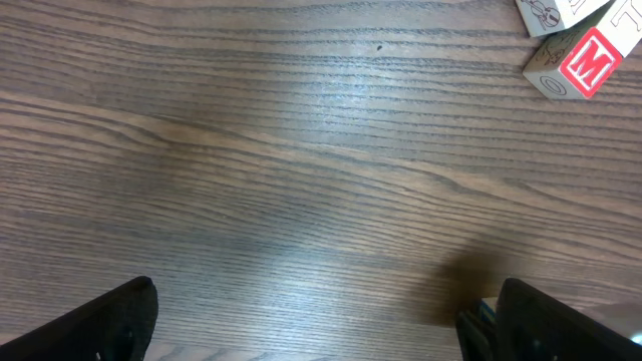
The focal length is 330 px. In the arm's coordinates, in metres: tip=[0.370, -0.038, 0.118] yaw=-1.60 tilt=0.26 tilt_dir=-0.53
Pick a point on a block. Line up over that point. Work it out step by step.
Block: at (574, 63)
Where the gripper would land: (296, 189)
Gap right in the picture ≈ 0.160 m
Gap up in the picture ≈ 0.080 m
Picture right, in the arm's axes = (cos(yaw), sin(yaw)) = (cos(-1.60), sin(-1.60)) = (-0.029, -1.000)
Picture up, in the arm's axes = (-sin(yaw), cos(yaw)) = (1.000, -0.029)
Move = gap right × picture right + gap up × picture up = 0.160 × (-0.029, -1.000) + 0.080 × (1.000, -0.029) = (0.075, -0.162) m
Target = tip + move = (0.370, -0.038) + (0.075, -0.162) = (0.445, -0.200) m
Length of the move = √(0.075² + (-0.162)²) = 0.179 m
Lined up already (within 0.02 m)? 0.179 ≥ 0.02, so no
